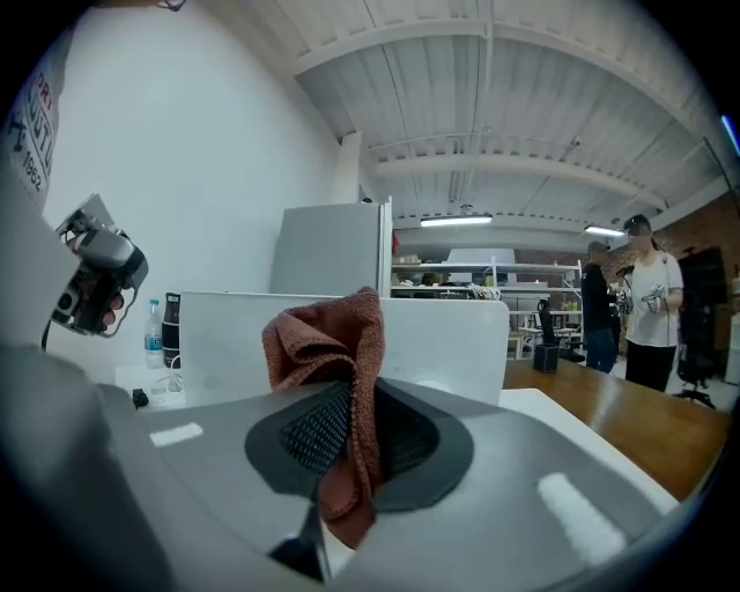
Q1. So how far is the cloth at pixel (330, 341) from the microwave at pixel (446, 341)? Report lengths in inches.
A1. 2.9 in

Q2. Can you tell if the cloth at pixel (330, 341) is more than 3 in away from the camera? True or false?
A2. true

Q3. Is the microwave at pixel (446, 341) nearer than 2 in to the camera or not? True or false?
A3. false

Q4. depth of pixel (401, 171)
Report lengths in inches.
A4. 79.7 in

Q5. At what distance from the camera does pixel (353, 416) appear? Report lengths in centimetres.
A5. 9.4 cm

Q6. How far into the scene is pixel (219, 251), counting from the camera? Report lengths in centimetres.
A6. 61.6 cm

